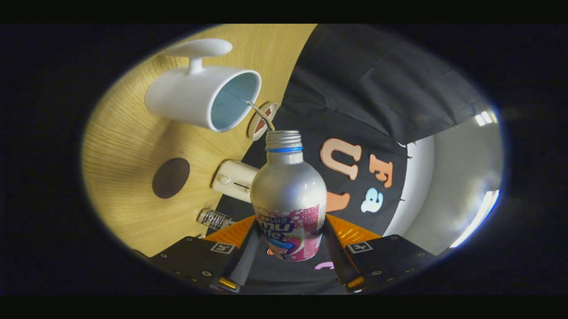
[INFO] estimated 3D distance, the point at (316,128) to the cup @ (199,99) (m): 0.878
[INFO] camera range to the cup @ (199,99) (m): 0.076
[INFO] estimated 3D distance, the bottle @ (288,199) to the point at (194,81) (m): 0.123
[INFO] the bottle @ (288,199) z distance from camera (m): 0.099
